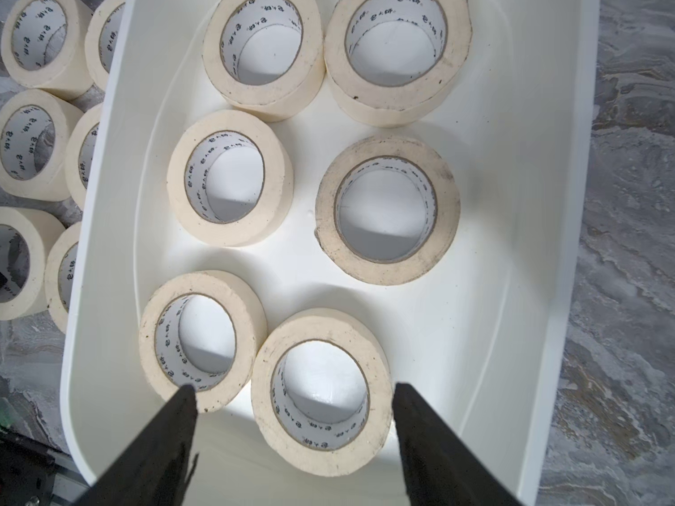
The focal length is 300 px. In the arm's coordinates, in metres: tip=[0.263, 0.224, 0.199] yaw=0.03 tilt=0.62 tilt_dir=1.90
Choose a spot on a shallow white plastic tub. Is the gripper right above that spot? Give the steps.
Shallow white plastic tub: pixel (468, 328)
Where the gripper would land: (338, 323)
Offset right in the picture ≈ 0.105 m
Offset up in the picture ≈ -0.004 m
Picture right, in the arm's axes = (cos(yaw), sin(yaw)) = (cos(0.03), sin(0.03)) = (1.000, 0.030)
Picture up, in the arm's axes = (-sin(yaw), cos(yaw)) = (-0.030, 1.000)
Move = offset right × picture right + offset up × picture up = 0.105 × (1.000, 0.030) + (-0.004) × (-0.030, 1.000) = (0.105, -0.001) m
Goal = tip + move = (0.263, 0.224) + (0.105, -0.001) = (0.368, 0.223) m
Distance to move = √(0.105² + (-0.001)²) = 0.105 m
Lined up (within 0.02 m)? 0.105 ≥ 0.02, so no
